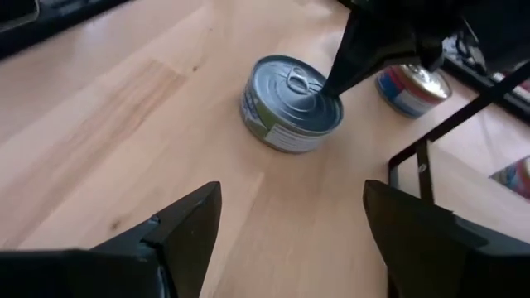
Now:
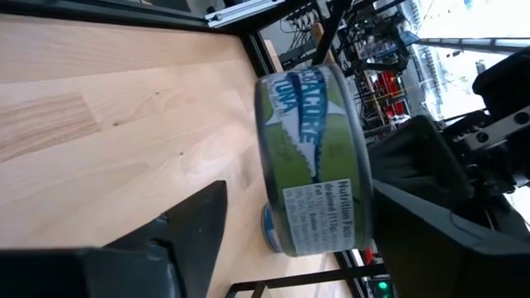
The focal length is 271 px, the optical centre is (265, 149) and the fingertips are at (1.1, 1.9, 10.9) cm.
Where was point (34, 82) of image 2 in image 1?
[116, 65]
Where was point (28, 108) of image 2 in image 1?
[125, 86]
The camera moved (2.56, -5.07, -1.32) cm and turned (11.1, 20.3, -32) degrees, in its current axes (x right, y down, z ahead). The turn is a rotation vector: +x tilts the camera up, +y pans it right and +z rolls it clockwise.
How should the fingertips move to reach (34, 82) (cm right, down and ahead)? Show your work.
In image 1: (116, 65)
Lens distortion: small
Corrected for the turn = (116, 65) rotated by (-11.1, -20.3, 32) degrees = (55, -2)
Parallax in y = -2 − 82 = -84 px
Pixels from centre = -2 − 149 = -151 px
Depth = (focal length × move down − pixels from centre × move ahead) / parallax = (271 × (-5.07) − (-151) × (-1.32)) / (-84) = (-1373.97 − 199.32) / (-84) = -1573.29 / (-84) = 18.7 cm
Right of the camera ≈ -16.2 cm
Down from the camera ≈ -4.7 cm
Offset = (right, down, depth) − fingertips = (-16.2, -4.7, 18.7) − (1.1, 1.9, 10.9) = (-17.3, -6.6, 7.8) cm
Between the fingers? no
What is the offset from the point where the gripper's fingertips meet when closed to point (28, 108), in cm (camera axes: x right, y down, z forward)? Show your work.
In image 1: (125, 86)
Lens distortion: small
Corrected for the turn = (125, 86) rotated by (-11.1, -20.3, 32) degrees = (48, 23)
Parallax in y = 23 − 108 = -85 px
Pixels from centre = 23 − 149 = -126 px
Depth = (focal length × move down − pixels from centre × move ahead) / parallax = (271 × (-5.07) − (-126) × (-1.32)) / (-85) = (-1373.97 − 166.32) / (-85) = -1540.29 / (-85) = 18.1 cm
Right of the camera ≈ -16.0 cm
Down from the camera ≈ -2.8 cm
Offset = (right, down, depth) − fingertips = (-16.0, -2.8, 18.1) − (1.1, 1.9, 10.9) = (-17.1, -4.7, 7.2) cm
Between the fingers? no
